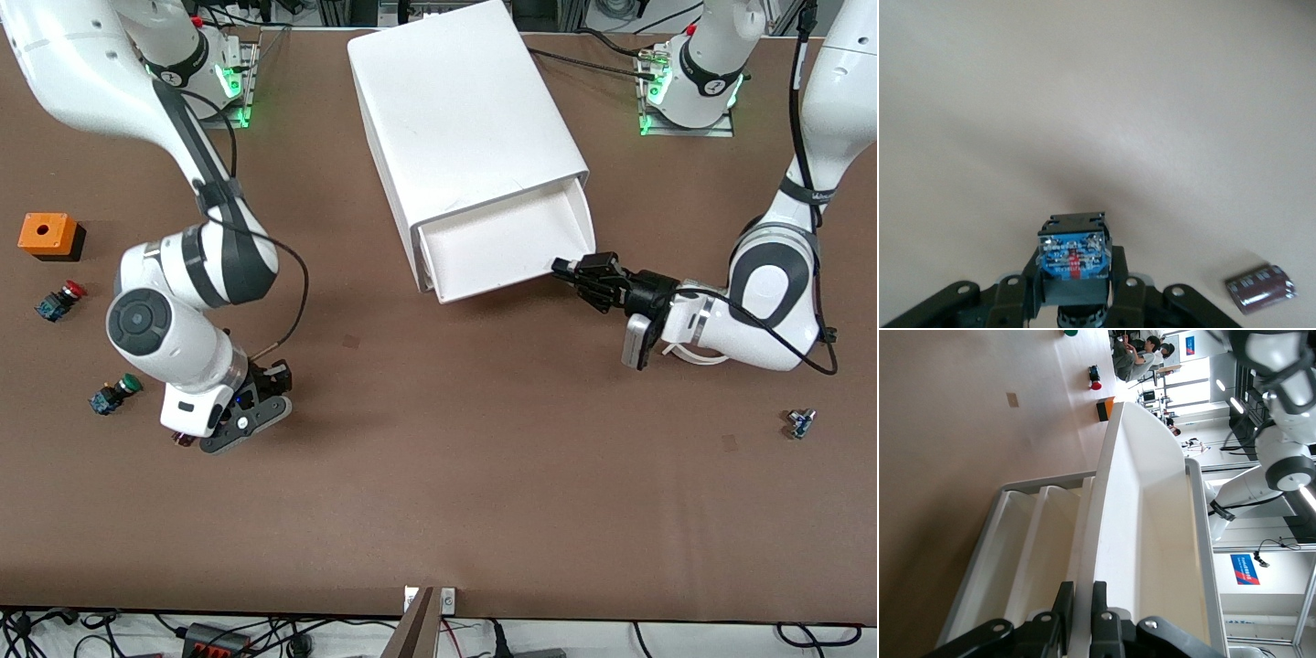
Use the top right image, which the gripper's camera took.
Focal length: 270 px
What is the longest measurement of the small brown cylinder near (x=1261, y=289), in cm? Approximately 5.5 cm.
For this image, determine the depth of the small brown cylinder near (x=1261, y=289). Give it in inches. The depth is 9.6 in.
